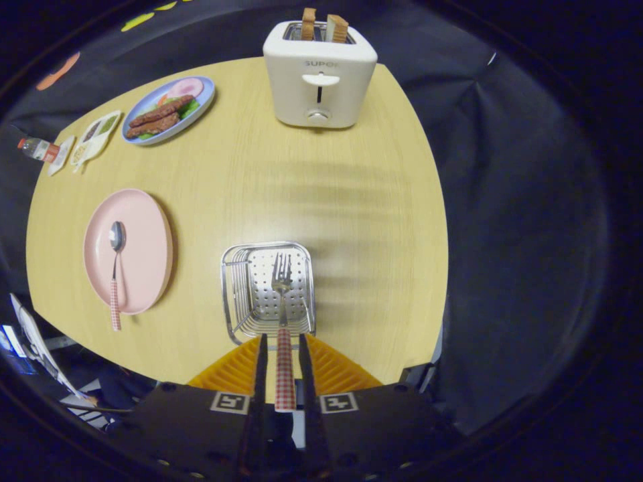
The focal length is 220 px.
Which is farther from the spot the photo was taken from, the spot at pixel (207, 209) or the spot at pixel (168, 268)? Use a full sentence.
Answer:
In this photo, of the spot at pixel (207, 209) and the spot at pixel (168, 268), the more distant one is the spot at pixel (207, 209).
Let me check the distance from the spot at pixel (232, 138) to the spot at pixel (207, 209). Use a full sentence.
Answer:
Going straight from the spot at pixel (232, 138) to the spot at pixel (207, 209) covers 0.137 m.
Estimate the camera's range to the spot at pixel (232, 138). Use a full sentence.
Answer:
Judging by eye, the spot at pixel (232, 138) is 0.276 m from the camera.
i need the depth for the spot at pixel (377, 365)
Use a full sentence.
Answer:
From the viewpoint of this photo, the spot at pixel (377, 365) is 0.254 m away.
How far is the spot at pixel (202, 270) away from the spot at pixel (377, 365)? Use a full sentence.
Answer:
The distance from the spot at pixel (202, 270) to the spot at pixel (377, 365) is 0.289 m.
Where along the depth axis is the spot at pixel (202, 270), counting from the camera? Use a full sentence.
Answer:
Relative to the camera, the spot at pixel (202, 270) sits at a depth of 0.247 m.
